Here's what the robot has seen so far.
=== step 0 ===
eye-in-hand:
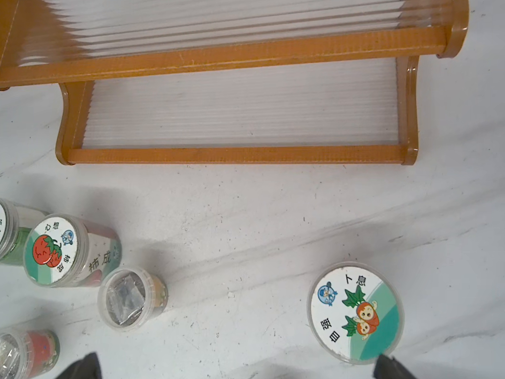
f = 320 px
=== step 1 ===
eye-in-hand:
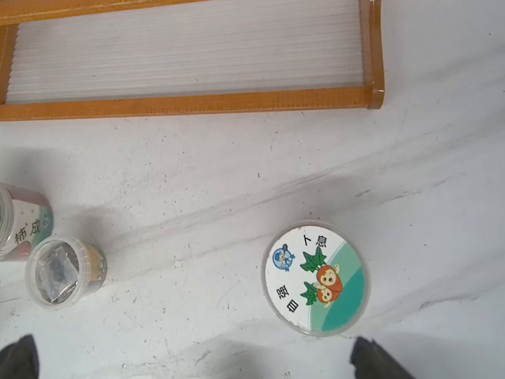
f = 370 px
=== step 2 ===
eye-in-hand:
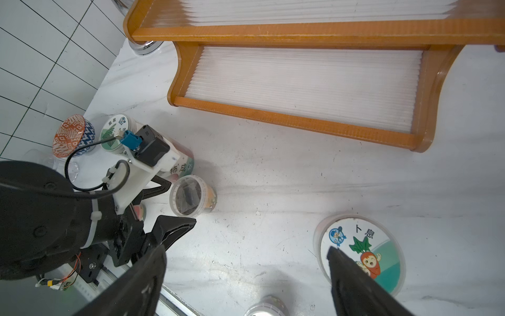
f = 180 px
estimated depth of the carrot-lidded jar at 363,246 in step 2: 19.1 cm.
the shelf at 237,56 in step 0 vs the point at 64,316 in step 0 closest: The shelf at 237,56 in step 0.
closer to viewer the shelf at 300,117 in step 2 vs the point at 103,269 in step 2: The shelf at 300,117 in step 2.
